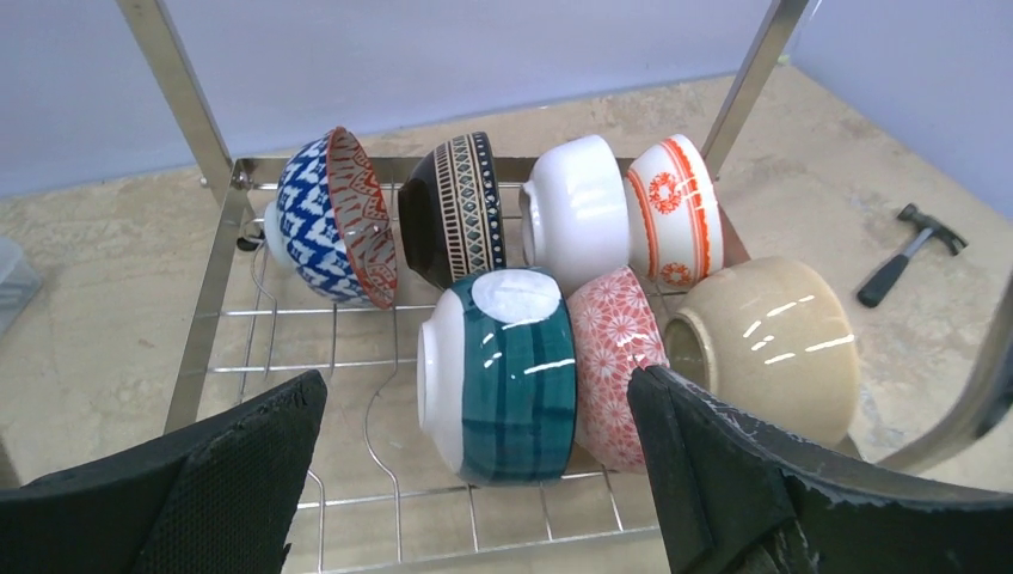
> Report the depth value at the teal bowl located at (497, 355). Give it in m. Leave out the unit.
0.217
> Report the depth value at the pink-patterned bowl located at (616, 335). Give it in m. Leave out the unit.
0.236
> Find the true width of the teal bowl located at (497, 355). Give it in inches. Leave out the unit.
2.8
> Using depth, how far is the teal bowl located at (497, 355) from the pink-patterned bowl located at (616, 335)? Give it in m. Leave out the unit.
0.058
